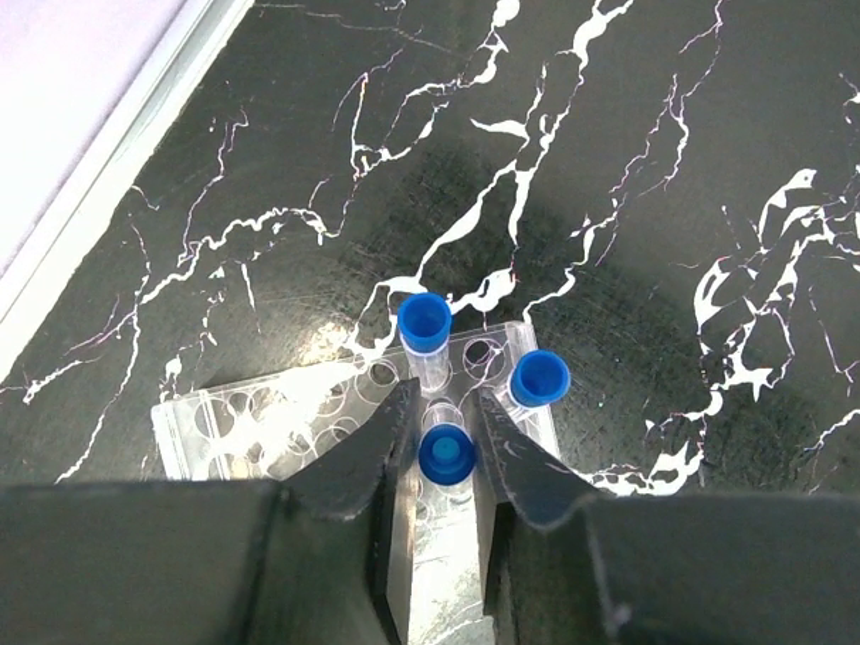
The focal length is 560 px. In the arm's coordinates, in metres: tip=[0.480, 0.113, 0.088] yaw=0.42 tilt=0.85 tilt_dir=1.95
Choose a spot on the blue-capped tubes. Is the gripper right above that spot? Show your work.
Blue-capped tubes: pixel (426, 325)
Going straight down, the gripper lands at: (449, 400)
Error right in the picture: about -0.006 m
Error up in the picture: about 0.020 m
Picture right, in the arm's axes = (cos(yaw), sin(yaw)) = (cos(0.42), sin(0.42)) = (0.913, 0.408)
Picture up, in the arm's axes = (-sin(yaw), cos(yaw)) = (-0.408, 0.913)
Move = error right * picture right + error up * picture up = -0.006 * (0.913, 0.408) + 0.020 * (-0.408, 0.913) = (-0.014, 0.016) m
New position = tip + move = (0.480, 0.113) + (-0.014, 0.016) = (0.466, 0.129) m
Length of the move = sqrt((-0.014)^2 + 0.016^2) = 0.021 m
Lined up (within 0.02 m)? 0.021 >= 0.02, so no
